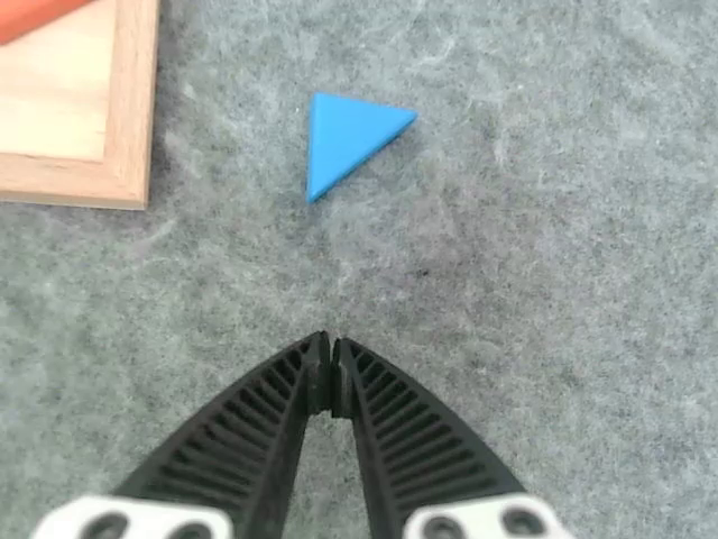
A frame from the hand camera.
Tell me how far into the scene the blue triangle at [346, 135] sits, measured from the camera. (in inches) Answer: It's roughly 6.5 in from the lens.
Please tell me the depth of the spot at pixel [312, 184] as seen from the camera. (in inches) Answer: About 6.2 in from the camera.
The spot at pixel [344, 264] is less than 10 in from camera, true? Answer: Yes
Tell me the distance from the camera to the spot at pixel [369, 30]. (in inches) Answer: Somewhere near 7.1 in.
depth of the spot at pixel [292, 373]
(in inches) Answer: 4.7 in, roughly.
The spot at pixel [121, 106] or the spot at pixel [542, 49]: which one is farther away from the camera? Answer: Looks like the spot at pixel [542, 49].
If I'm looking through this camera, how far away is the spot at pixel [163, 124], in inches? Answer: The depth is 6.1 in.
